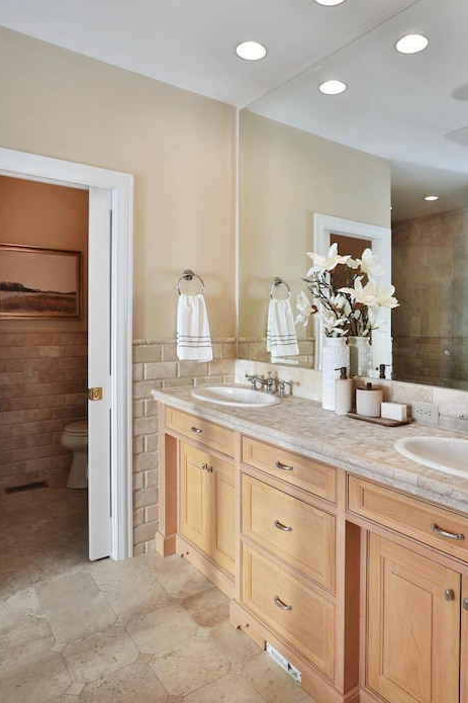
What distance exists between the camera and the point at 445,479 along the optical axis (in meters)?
1.22

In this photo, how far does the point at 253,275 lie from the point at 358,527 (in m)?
1.74

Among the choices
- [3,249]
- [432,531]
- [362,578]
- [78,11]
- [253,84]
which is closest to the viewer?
[432,531]

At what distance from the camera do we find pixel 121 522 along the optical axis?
2703mm

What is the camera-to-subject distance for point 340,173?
2.32 meters

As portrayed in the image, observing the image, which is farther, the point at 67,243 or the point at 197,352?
the point at 67,243

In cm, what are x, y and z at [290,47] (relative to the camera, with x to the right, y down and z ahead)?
(28, -153, 226)

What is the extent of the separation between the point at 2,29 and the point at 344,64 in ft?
5.36

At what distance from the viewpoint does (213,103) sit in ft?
9.46

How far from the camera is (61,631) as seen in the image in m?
2.14

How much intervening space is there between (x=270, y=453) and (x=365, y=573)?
0.53 meters

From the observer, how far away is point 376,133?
2.10 meters

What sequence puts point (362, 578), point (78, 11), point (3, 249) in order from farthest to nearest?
1. point (3, 249)
2. point (78, 11)
3. point (362, 578)

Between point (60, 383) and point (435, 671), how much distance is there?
3.46m

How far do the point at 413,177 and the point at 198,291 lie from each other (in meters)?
1.42

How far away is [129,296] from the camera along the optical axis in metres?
2.60

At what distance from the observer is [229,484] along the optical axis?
218cm

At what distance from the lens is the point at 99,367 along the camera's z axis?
2.63 meters

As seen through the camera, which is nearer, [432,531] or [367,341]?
[432,531]

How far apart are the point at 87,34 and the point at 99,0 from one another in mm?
291

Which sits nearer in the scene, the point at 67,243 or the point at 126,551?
the point at 126,551

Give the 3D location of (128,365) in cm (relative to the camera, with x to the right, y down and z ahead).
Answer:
(-57, 7, 264)

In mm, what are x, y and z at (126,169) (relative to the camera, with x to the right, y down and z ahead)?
(-588, -1011, 2605)
